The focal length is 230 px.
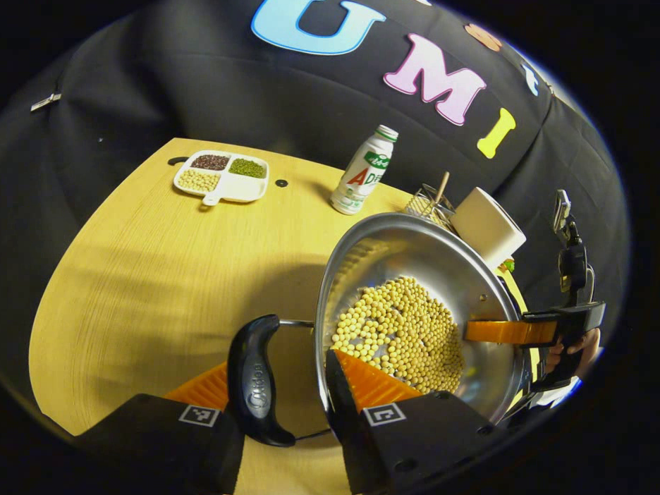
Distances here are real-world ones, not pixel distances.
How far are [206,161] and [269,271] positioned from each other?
0.931 feet

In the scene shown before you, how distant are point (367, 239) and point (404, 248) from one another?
66 millimetres

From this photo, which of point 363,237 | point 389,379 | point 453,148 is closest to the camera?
point 389,379

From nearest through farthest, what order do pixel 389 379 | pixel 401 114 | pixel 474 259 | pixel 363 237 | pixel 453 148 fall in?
pixel 389 379 < pixel 363 237 < pixel 474 259 < pixel 401 114 < pixel 453 148

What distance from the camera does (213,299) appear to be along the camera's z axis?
207 millimetres

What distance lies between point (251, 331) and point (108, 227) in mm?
273

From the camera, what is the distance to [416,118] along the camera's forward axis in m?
0.535

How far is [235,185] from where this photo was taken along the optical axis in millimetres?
334

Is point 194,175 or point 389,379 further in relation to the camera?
point 194,175

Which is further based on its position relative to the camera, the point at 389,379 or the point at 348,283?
the point at 348,283

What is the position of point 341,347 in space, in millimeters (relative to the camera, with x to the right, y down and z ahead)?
(13, 97, 178)

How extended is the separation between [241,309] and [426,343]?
212 millimetres

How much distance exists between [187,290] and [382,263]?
0.705ft

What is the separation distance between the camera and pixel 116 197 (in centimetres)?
21.8

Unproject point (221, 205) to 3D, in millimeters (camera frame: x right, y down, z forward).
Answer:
(-163, -75, 311)

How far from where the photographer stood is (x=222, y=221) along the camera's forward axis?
0.954 ft

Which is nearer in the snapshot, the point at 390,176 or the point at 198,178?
the point at 198,178

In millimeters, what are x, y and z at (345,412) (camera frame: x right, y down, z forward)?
(11, 75, 69)

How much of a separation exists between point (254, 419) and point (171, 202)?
0.330 metres

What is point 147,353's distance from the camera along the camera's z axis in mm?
131

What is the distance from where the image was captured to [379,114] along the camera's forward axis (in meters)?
0.512

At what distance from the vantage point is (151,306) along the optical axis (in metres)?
0.164

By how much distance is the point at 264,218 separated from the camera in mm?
332
